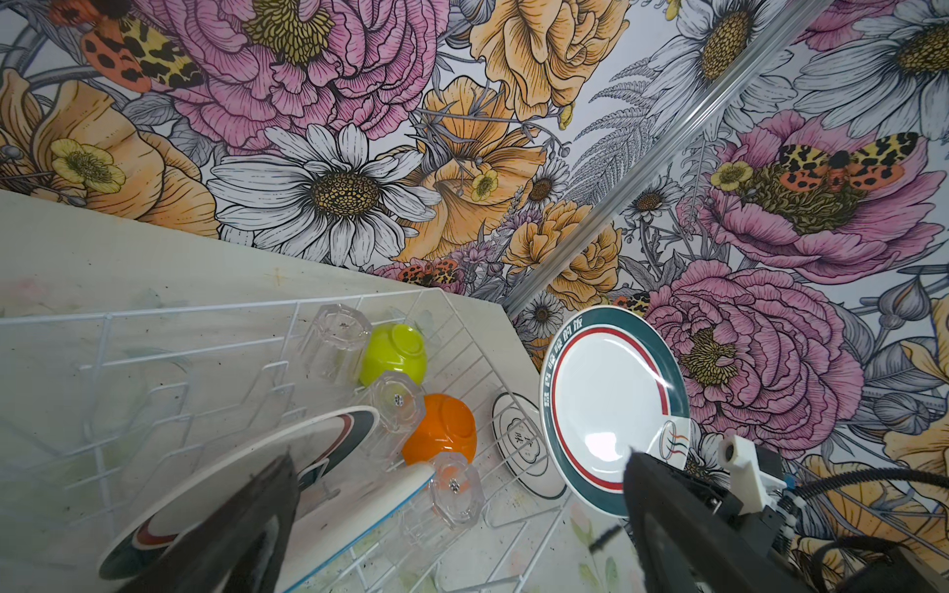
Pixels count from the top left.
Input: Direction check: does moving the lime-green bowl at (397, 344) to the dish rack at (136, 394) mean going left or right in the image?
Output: Left.
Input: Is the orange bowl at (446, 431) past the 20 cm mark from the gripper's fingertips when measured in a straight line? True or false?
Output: True.
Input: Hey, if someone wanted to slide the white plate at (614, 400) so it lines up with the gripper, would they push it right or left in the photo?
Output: Left.
